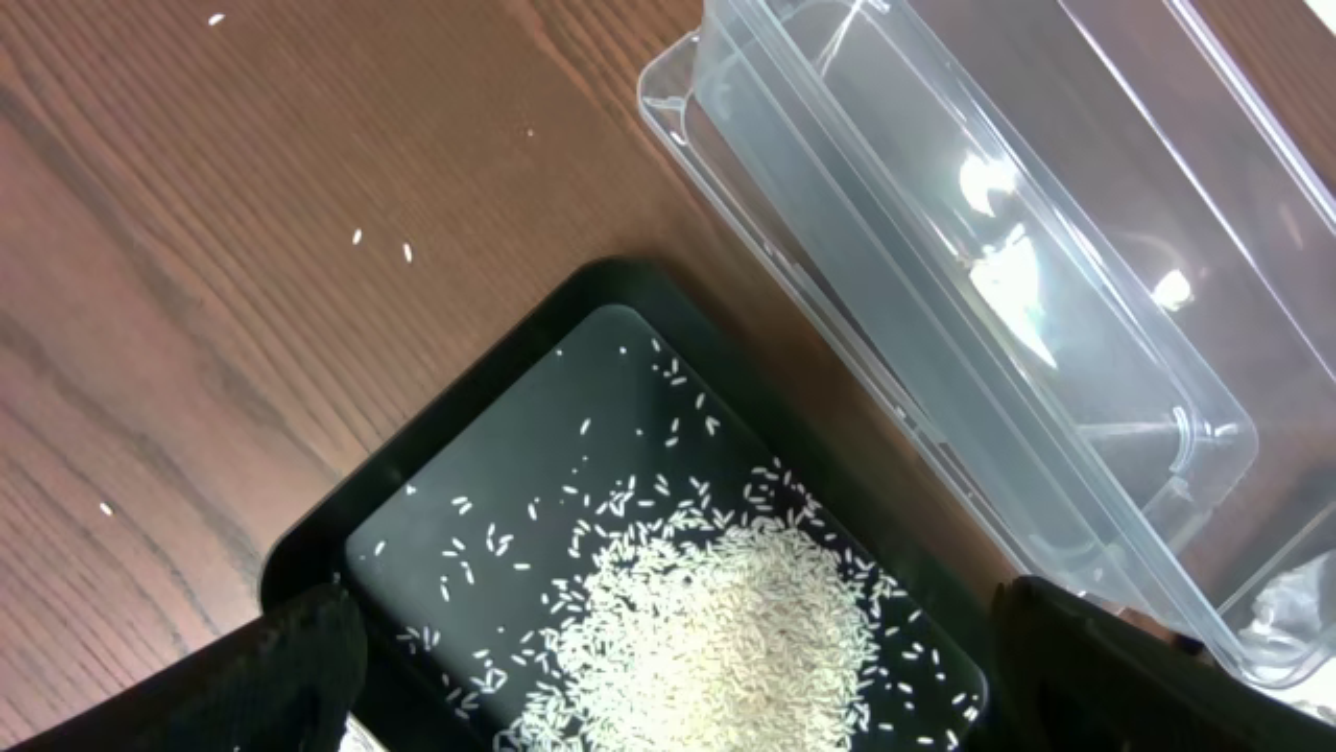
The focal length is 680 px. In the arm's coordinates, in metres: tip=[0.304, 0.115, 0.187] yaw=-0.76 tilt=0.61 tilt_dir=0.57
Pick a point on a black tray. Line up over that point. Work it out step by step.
Black tray: pixel (406, 717)
Where the gripper would land: (594, 518)
Error right in the image ≈ -0.071 m
Error up in the image ≈ -0.077 m
Image right, in the arm's axes = (cos(yaw), sin(yaw)) = (cos(-0.76), sin(-0.76)) = (0.725, -0.689)
Image up, in the arm's axes = (-sin(yaw), cos(yaw)) = (0.689, 0.725)
Move = error right × image right + error up × image up = -0.071 × (0.725, -0.689) + (-0.077) × (0.689, 0.725) = (-0.105, -0.007) m
New position = tip + move = (0.304, 0.115) + (-0.105, -0.007) = (0.199, 0.108) m
Length of the move = √((-0.105)² + (-0.007)²) = 0.105 m
Lined up already (within 0.02 m)? 0.105 ≥ 0.02, so no
